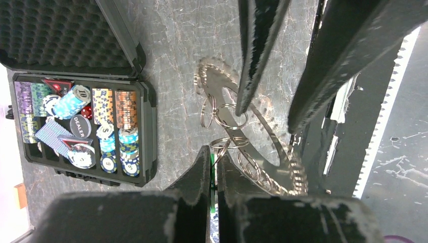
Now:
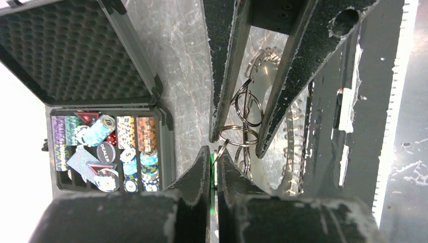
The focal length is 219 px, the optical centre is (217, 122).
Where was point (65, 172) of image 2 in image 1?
[34, 145]
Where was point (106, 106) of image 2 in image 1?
[80, 75]
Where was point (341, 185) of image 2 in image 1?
[325, 173]
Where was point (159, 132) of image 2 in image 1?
[140, 109]
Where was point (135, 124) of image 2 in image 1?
[113, 98]
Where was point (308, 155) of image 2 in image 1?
[296, 142]
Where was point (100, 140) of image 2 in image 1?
[73, 113]
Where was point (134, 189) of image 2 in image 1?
[112, 167]
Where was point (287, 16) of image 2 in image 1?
moved
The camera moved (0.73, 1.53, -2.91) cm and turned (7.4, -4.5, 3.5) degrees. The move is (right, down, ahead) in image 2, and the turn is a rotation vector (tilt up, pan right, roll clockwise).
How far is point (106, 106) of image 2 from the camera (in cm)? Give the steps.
In image 1: (80, 75)
Lens distortion: small
With the camera's turn undone = (80, 75) rotated by (-7.4, 4.5, -3.5) degrees = (103, 113)
Disparity in y = 113 - 106 = 7 px, too small to triangulate
Depth ~ 47.0 cm
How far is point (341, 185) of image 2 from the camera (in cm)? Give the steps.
In image 1: (325, 173)
Lens distortion: small
With the camera's turn undone = (325, 173) rotated by (-7.4, 4.5, -3.5) degrees = (356, 199)
Disparity in x = 356 - 341 = 15 px
Pixels from centre = 356 - 217 = 139 px
Depth = (focal length * move right - pixels from centre * move ahead) / disparity = (219 * 0.73 - 139 * (-2.91)) / 15 = (159.87 - (-404.49)) / 15 = 564.36 / 15 = 37.6 cm
